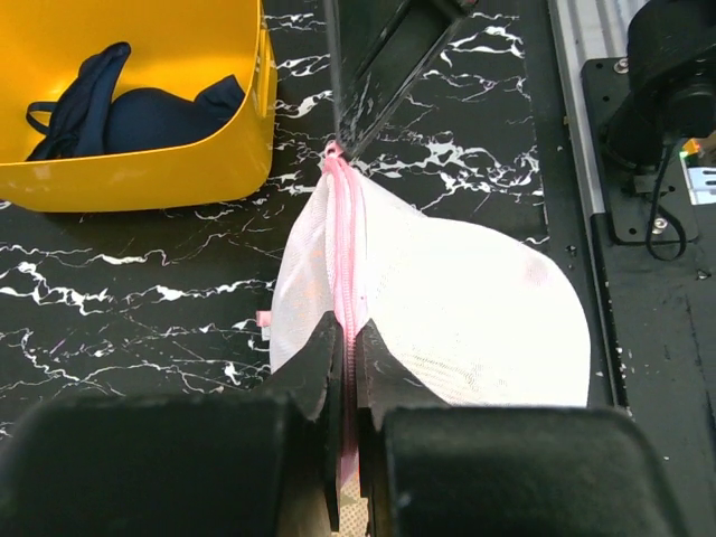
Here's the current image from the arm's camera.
The actual distance between the spot at (451, 482) and the spot at (167, 429) is close to 0.8 in.
A straight line from the spot at (356, 273) to the spot at (163, 346) would be 12.6 in long.
The range from the camera to the spot at (662, 186) is 15.2 in.
Looking through the camera, the spot at (163, 346) is about 15.8 in away.
As far as I can tell, the spot at (514, 179) is 16.4 in from the camera.
The spot at (662, 186) and the spot at (514, 179) are 5.0 in apart.
